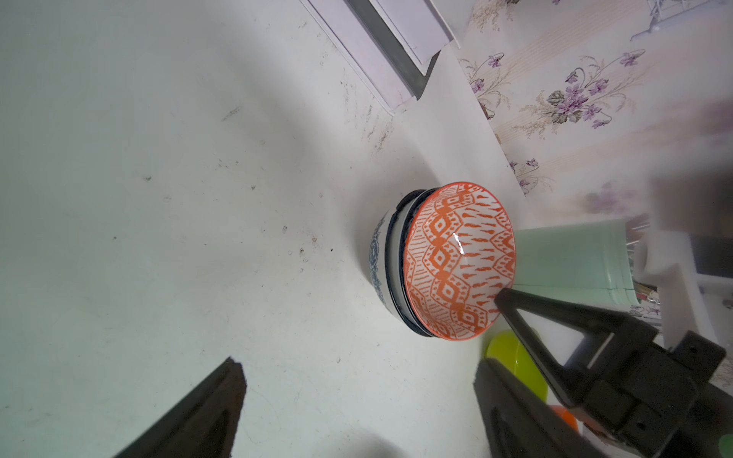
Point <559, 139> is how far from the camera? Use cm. About 49.5 cm
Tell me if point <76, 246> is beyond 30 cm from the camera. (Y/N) N
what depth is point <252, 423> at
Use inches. About 6.8 in
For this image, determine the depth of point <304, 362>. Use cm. About 20.0 cm
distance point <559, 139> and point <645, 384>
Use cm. About 49.0 cm
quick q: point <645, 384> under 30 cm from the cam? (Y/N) Y
